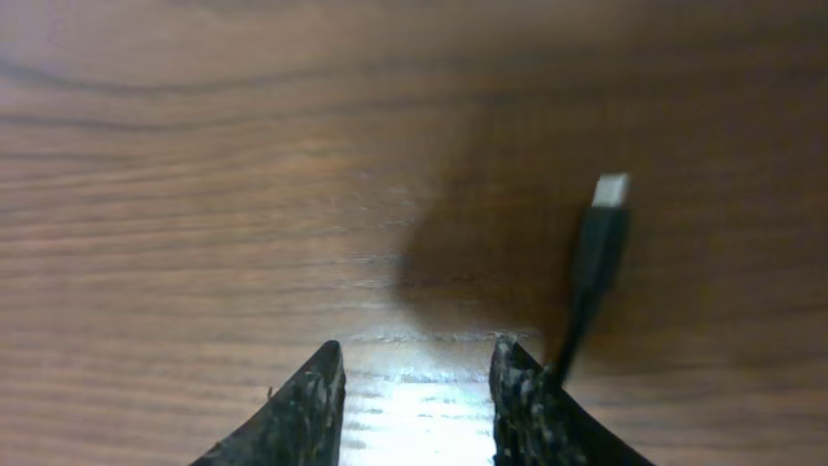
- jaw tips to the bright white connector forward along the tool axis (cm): 3.3
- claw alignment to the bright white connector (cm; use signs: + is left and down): [-5.3, -3.5]
